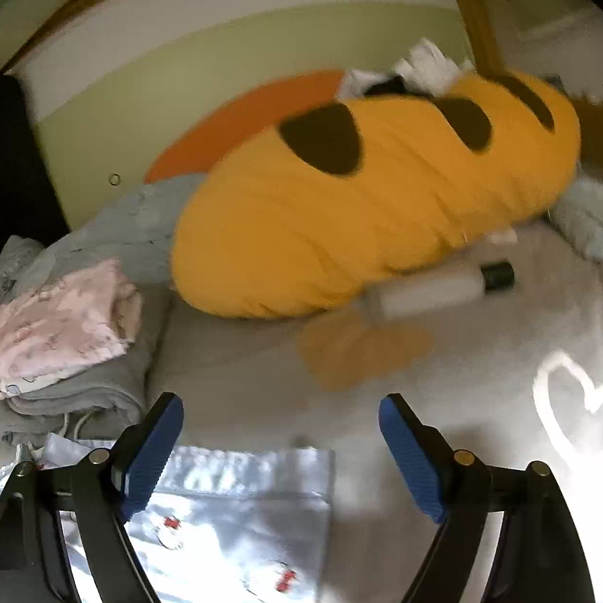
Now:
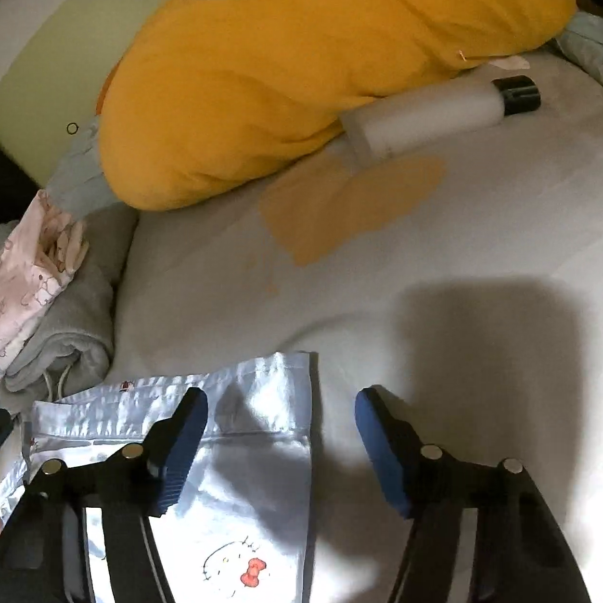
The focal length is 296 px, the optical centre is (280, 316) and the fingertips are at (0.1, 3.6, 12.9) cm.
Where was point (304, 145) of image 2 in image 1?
[338, 301]
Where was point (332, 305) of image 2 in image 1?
[347, 424]
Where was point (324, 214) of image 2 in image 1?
[343, 355]
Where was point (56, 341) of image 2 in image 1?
[101, 394]
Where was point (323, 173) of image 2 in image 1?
[346, 324]
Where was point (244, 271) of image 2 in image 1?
[282, 385]
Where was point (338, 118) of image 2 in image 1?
[366, 285]
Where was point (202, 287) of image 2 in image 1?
[243, 388]
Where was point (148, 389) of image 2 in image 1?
[191, 456]
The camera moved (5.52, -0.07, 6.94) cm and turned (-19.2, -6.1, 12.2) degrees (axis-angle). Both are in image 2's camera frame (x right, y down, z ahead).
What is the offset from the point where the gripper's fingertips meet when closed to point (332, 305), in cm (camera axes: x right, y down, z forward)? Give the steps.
In image 1: (347, 424)
Lens distortion: too large to triangulate
Depth by eye ≈ 15.1 cm
Right of the camera = (x − centre x) × depth ÷ focal length = (332 − 280) × 15.1 ÷ 296 = 2.7 cm
Down from the camera = (y − centre y) × depth ÷ focal length = (305 − 316) × 15.1 ÷ 296 = -0.6 cm
From the fingertips = (right, down, depth) − fingertips = (2.7, -0.6, 15.1) − (0.1, 3.6, 12.9) = (2.6, -4.2, 2.2) cm
Is that point where the fingertips would close? no
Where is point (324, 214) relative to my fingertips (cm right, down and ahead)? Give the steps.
In image 1: (343, 355)
Lens distortion: small
Corrected for the turn = (343, 355) rotated by (19.2, 6.1, -12.2) degrees = (375, 236)
Shift in x = 375 − 324 = 51 px
Pixels from centre = 375 − 280 = 95 px
Depth = (focal length × move right − pixels from centre × move ahead) ÷ shift = (296 × 5.52 − 95 × 6.94) ÷ 51 = (1633.92 − 659.3) ÷ 51 = 974.62 ÷ 51 = 19.1 cm
Right of the camera ≈ 2.9 cm
Down from the camera ≈ -6.9 cm
From the fingertips = (right, down, depth) − fingertips = (2.9, -6.9, 19.1) − (0.1, 3.6, 12.9) = (2.8, -10.5, 6.2) cm
Is that point where the fingertips would close? no
